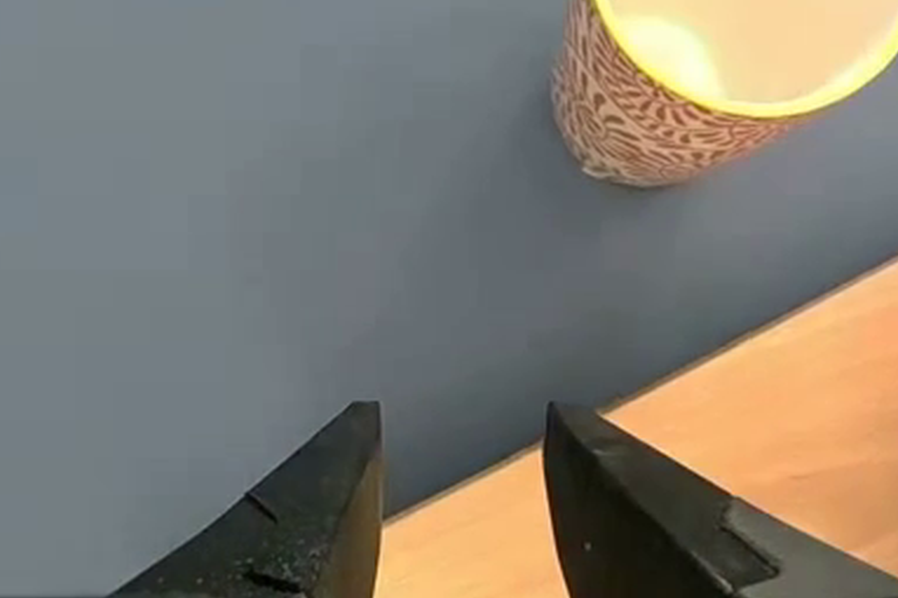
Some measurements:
(1) what is distance of the patterned cream mug at (730, 24) to the camera
Report lengths in mm. Leave out the unit.
Solution: 260
(2) on the wrist cam picture how far up or down is the patterned cream mug at (730, 24) from where the fingers aim
Report lengths in mm. Leave out the unit. Count down as positive.
Solution: -59
(3) The gripper must shift which way to line up with the patterned cream mug at (730, 24), left or right?
Solution: right
